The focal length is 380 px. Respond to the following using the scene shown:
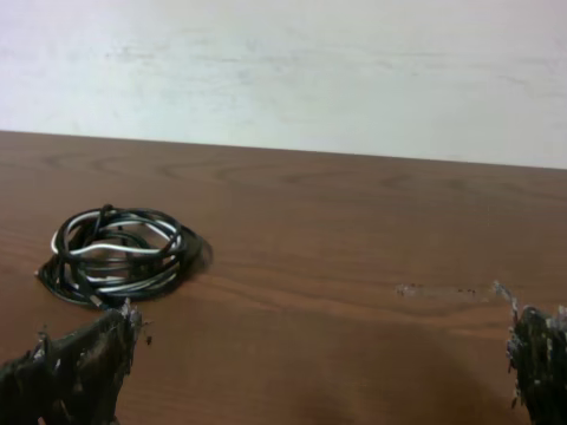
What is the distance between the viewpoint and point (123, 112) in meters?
0.678

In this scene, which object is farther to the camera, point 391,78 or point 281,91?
point 281,91

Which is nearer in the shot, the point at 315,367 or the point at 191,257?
the point at 315,367

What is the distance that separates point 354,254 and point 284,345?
0.133 meters

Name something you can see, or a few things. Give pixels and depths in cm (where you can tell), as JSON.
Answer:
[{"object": "white wall", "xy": [328, 71], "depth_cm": 55.8}, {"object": "cables", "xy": [122, 255]}]

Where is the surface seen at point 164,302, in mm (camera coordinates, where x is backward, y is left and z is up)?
(-350, 105, -80)

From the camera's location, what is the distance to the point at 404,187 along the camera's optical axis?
1.686 feet

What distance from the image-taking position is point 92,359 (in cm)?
8.0

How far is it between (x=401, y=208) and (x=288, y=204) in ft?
0.460

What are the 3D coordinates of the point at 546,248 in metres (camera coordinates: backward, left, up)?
(-0.385, -0.280, -0.038)

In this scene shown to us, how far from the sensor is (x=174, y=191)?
52.6 centimetres

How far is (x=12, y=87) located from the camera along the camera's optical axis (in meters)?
0.708

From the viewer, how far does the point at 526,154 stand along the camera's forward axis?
1.791ft

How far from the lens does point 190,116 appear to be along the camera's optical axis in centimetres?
65.1

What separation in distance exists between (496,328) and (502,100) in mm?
361

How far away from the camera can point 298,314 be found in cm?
32.9

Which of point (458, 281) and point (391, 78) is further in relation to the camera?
point (391, 78)

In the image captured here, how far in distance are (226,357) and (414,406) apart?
14.0 centimetres
